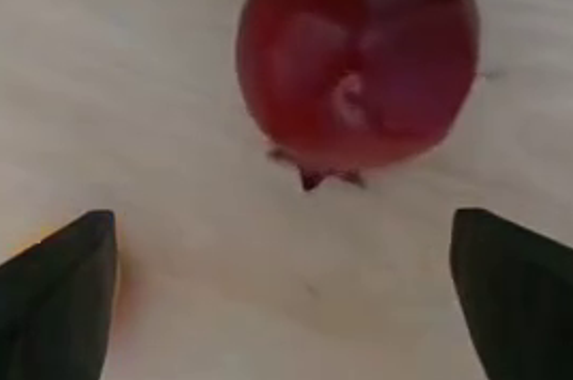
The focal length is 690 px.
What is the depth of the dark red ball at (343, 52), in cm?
12.5
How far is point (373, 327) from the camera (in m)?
0.163
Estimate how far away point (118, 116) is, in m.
0.179
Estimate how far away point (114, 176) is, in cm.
18.0
